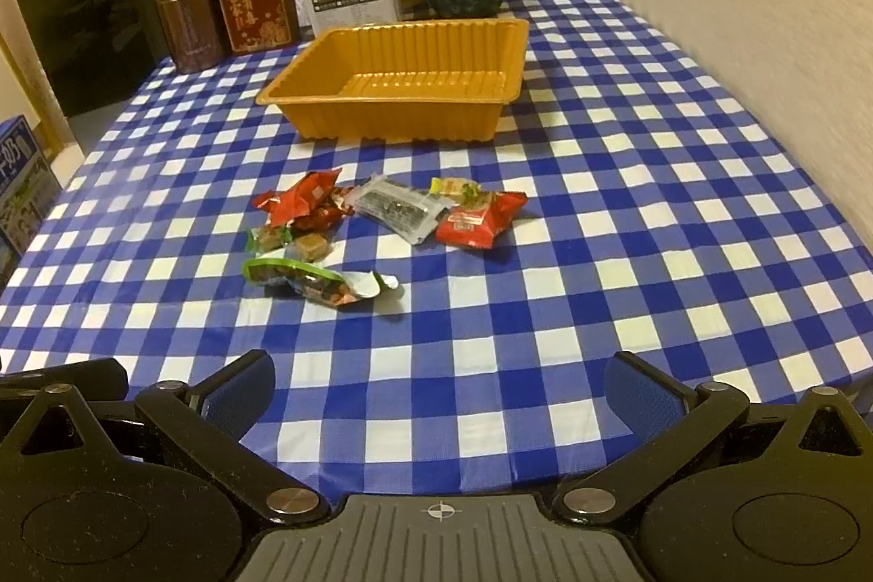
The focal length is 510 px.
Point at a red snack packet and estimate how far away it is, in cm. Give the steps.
Position in the image: (473, 225)
Edge pixels: (466, 205), (501, 231)
Apparent span = √((501 − 466)² + (231 − 205)²) = 44 px
Physical span ≈ 3.5 cm
Depth = focal length × physical span ÷ apparent span = 510 × 3.5 ÷ 44 = 40.6 cm
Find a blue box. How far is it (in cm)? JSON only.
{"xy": [7, 179], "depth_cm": 76.1}
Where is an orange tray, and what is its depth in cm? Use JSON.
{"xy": [428, 82], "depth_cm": 61.8}
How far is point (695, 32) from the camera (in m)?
0.593
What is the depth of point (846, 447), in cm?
5.8
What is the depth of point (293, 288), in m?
0.386
